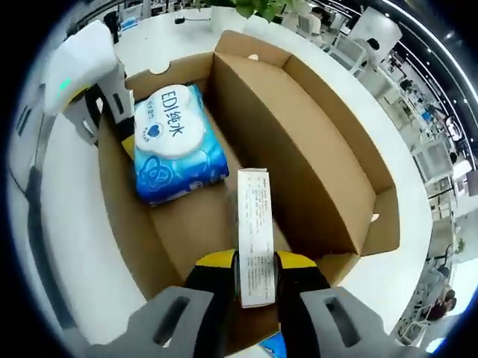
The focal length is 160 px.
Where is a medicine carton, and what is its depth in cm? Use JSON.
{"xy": [253, 239], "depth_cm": 11.4}
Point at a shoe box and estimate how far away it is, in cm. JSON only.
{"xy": [314, 164], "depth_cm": 12.0}
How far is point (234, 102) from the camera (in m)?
0.168
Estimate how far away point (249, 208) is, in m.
0.122
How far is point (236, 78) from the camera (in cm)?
14.6
